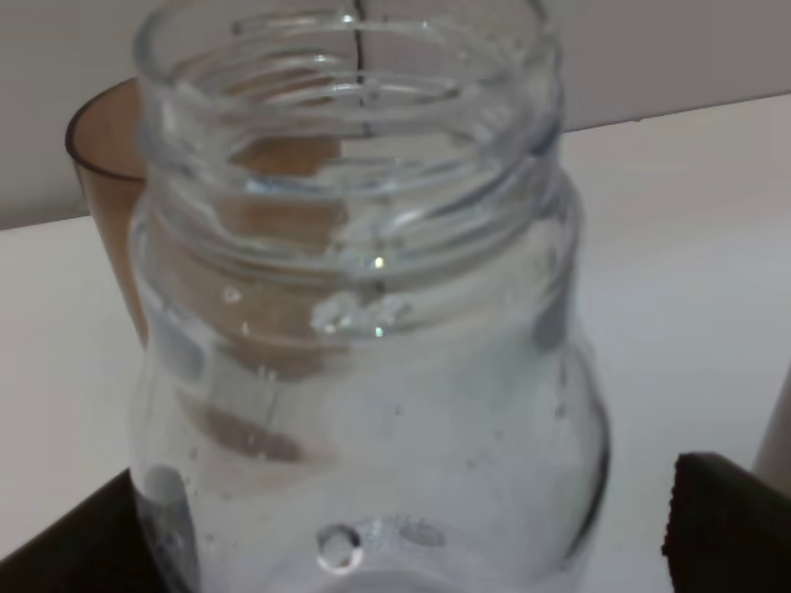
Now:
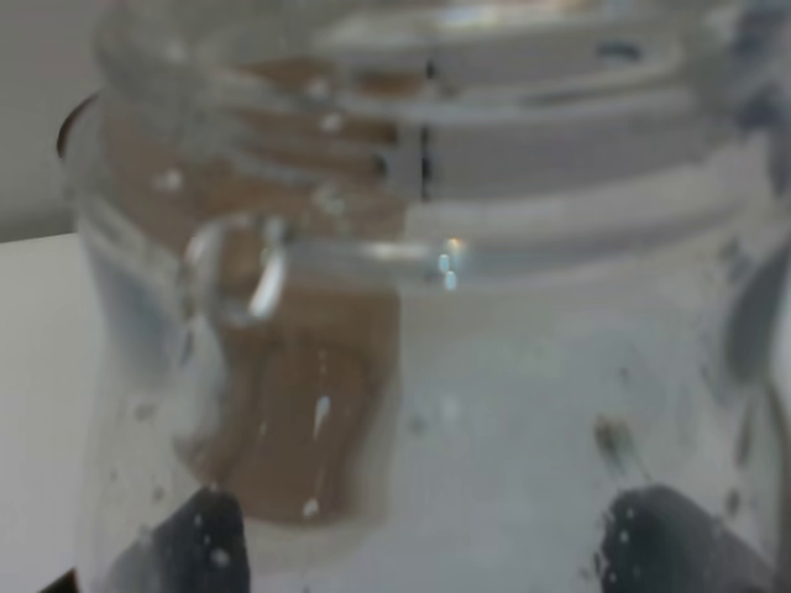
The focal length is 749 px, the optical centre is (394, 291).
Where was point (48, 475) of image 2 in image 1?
[52, 424]
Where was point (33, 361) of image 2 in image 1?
[25, 333]
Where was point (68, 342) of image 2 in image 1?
[54, 316]
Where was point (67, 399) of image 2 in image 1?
[60, 363]
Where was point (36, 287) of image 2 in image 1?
[18, 269]
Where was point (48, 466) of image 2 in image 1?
[51, 417]
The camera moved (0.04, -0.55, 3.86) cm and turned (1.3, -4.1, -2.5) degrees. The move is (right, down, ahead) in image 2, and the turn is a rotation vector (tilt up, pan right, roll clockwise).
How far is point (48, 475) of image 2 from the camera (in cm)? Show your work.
In image 1: (52, 424)
Lens distortion: small
With the camera's turn undone = (52, 424) rotated by (-1.3, 4.1, 2.5) degrees = (108, 424)
Parallax in x = 108 − 48 = 60 px
Pixels from centre = 108 − 394 = -286 px
Depth = (focal length × move right − pixels from centre × move ahead) ÷ parallax = (749 × 0.04 − (-286) × 3.86) ÷ 60 = (29.96 − (-1103.96)) ÷ 60 = 1133.92 ÷ 60 = 18.9 cm
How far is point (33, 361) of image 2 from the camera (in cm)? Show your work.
In image 1: (25, 333)
Lens distortion: small
With the camera's turn undone = (25, 333) rotated by (-1.3, 4.1, 2.5) degrees = (87, 334)
Parallax in x = 87 − 33 = 54 px
Pixels from centre = 87 − 394 = -307 px
Depth = (focal length × move right − pixels from centre × move ahead) ÷ parallax = (749 × 0.04 − (-307) × 3.86) ÷ 54 = (29.96 − (-1185.02)) ÷ 54 = 1214.98 ÷ 54 = 22.5 cm
